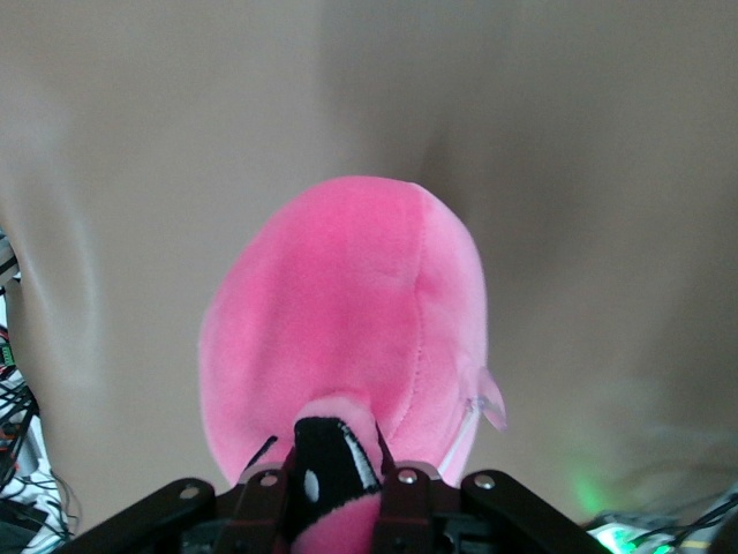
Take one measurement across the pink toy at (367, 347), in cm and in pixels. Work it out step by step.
Real span ≈ 16.9 cm
Edges: (216, 460), (480, 263)
Span in pixels = √((480 - 216)² + (460 - 263)²) = 329 px
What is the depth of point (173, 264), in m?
0.540
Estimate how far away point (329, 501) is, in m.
0.117
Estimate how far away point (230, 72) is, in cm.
42.7
